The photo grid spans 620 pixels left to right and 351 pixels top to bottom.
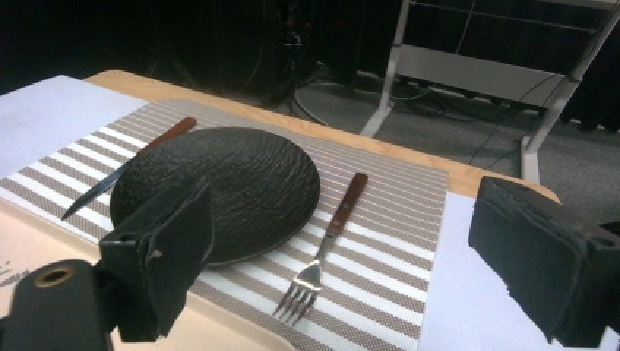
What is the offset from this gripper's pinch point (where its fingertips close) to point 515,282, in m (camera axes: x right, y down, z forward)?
(0.042, 0.020, -0.035)

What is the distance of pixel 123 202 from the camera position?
1.003 feet

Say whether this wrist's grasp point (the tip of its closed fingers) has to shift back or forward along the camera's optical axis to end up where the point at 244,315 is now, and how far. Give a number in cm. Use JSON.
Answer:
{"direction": "forward", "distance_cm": 13.6}

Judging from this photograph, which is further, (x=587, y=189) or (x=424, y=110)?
(x=424, y=110)

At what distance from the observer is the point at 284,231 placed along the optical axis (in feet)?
0.947

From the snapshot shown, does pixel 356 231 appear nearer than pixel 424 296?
No

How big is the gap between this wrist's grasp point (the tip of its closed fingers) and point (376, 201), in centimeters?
25.4

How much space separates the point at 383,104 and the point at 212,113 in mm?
1370

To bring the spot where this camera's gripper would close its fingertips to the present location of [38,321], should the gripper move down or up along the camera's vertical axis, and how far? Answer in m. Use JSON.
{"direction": "down", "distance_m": 0.016}

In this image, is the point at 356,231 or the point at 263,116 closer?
the point at 356,231

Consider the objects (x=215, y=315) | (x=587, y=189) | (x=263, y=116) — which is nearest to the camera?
(x=215, y=315)

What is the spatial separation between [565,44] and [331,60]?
1177 millimetres

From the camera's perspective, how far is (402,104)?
1904 mm

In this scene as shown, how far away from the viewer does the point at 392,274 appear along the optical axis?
0.933 ft

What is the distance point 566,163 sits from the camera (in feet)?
5.075

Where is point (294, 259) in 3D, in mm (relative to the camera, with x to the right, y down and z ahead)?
(-14, 77, 291)

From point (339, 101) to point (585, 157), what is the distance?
130.0 centimetres

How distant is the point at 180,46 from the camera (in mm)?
1469

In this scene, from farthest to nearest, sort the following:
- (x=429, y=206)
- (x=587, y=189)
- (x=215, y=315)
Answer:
(x=587, y=189)
(x=429, y=206)
(x=215, y=315)

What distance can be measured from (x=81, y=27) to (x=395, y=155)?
3.980 ft

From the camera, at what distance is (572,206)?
131.7cm

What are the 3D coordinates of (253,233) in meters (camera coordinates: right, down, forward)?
(-0.051, 0.054, 0.293)

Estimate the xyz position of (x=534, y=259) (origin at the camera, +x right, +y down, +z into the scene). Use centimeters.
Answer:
(5.1, 1.9, 7.1)

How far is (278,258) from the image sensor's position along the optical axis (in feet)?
0.954

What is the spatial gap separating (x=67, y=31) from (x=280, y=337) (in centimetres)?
128.2

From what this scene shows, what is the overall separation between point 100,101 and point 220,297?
406 millimetres

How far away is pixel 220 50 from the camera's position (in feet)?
4.985
